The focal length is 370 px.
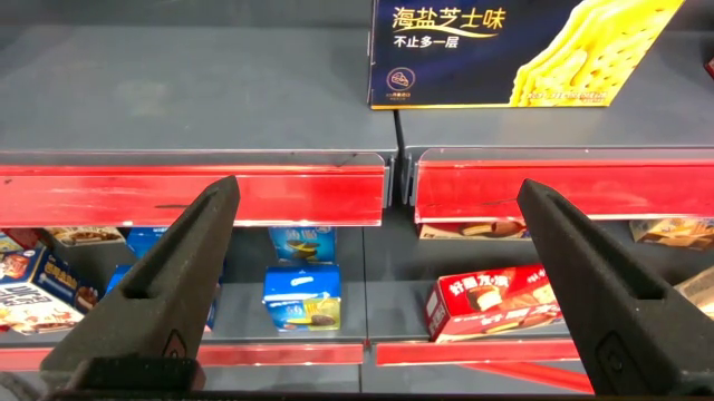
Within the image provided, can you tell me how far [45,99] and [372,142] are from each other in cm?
22.2

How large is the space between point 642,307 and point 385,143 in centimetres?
15.8

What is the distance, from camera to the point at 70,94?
24.7 centimetres

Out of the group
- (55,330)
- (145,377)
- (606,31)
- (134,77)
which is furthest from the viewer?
(55,330)

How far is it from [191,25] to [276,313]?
0.36 metres

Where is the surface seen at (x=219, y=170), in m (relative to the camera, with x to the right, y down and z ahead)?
(-0.078, -0.016, 0.210)

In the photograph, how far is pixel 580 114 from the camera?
229 millimetres

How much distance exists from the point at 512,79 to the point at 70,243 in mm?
708

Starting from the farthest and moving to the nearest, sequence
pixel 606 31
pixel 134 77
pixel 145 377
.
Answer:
pixel 134 77 > pixel 606 31 > pixel 145 377

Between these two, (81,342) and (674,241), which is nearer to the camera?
(81,342)

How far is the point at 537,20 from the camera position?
18.8cm

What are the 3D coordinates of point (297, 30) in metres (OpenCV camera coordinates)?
(-0.045, -0.133, 0.288)

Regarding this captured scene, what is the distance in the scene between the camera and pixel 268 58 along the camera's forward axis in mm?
269

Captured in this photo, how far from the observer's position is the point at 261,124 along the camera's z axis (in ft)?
0.75

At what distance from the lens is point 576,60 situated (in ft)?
0.68

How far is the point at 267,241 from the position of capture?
64.6cm

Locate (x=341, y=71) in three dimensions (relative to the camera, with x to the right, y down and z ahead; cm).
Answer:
(-0.8, -9.0, 25.9)

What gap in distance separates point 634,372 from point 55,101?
323mm

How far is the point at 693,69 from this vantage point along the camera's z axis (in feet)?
0.84

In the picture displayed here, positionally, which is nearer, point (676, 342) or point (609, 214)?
point (676, 342)

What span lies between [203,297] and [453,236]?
1.957ft

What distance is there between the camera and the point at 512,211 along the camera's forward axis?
0.734ft

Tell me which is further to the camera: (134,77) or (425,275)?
(425,275)
